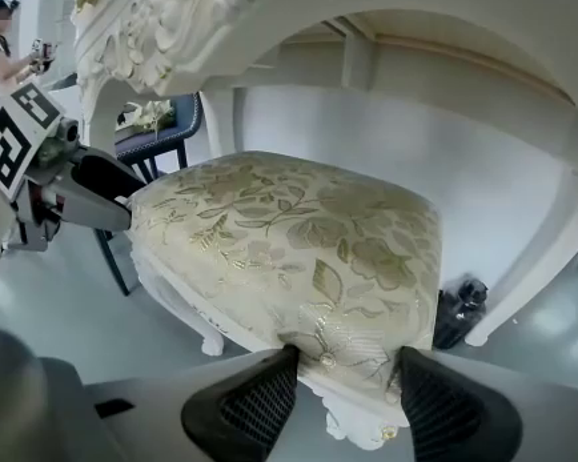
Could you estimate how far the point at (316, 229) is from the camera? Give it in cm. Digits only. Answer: 13.0
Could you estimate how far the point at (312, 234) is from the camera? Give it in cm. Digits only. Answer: 12.7
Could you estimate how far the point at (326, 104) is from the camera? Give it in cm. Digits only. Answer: 44.0
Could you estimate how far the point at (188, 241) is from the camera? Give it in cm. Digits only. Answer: 14.0
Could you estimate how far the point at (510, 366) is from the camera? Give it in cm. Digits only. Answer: 28.0
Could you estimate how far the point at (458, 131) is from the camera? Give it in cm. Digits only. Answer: 27.6
